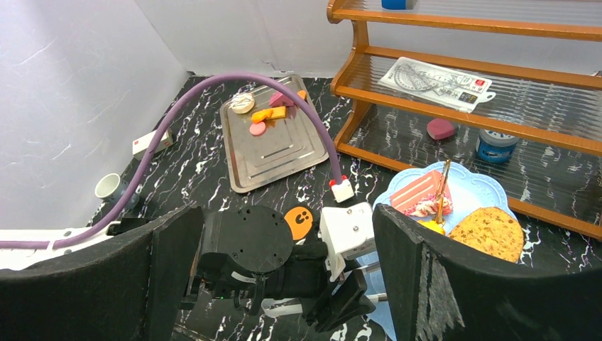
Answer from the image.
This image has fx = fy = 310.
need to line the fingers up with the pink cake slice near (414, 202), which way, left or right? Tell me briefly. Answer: My answer: right.
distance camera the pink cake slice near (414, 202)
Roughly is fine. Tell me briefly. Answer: 14 inches, roughly.
